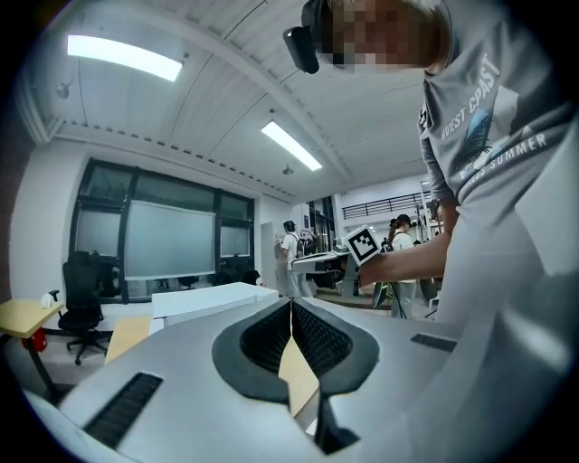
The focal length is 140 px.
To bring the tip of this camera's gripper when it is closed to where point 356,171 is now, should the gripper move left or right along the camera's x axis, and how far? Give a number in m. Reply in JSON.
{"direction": "right", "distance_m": 1.486}

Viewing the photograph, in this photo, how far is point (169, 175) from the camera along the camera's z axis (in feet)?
6.153

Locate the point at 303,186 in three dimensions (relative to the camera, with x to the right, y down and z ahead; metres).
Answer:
(0.334, -1.148, 3.373)

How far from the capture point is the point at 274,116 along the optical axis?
1.440 metres

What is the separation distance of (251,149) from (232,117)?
646 millimetres

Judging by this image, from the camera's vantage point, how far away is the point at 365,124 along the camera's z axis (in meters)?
1.573

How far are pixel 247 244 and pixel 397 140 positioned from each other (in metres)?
3.618

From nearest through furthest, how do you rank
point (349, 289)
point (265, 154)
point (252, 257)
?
point (349, 289), point (265, 154), point (252, 257)

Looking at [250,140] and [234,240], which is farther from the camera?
[234,240]

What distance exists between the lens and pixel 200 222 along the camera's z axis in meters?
2.257

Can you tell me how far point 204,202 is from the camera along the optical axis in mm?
2381

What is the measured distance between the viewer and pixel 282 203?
355.6 cm

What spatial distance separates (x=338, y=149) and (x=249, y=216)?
2334mm

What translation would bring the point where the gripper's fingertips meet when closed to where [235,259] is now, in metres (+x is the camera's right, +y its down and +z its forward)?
(-1.140, 0.515, 2.586)

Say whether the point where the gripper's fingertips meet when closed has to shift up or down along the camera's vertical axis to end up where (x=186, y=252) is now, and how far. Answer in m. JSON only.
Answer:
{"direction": "down", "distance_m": 0.308}

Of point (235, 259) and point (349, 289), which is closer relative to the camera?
point (349, 289)

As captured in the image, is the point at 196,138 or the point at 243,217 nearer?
the point at 196,138

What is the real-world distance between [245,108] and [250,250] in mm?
2560

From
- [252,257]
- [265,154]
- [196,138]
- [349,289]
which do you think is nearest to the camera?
[349,289]

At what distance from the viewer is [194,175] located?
6.965ft

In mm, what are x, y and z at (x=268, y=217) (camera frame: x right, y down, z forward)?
(-506, -327, 3095)

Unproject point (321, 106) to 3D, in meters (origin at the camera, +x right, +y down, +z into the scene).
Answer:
(0.393, -1.585, 1.345)

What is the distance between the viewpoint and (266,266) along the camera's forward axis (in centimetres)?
273.0

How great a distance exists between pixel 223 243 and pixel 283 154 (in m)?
2.021

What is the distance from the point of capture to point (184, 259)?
1.965 metres

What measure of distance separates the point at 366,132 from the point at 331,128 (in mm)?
596

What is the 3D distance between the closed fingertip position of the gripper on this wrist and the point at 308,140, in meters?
2.372
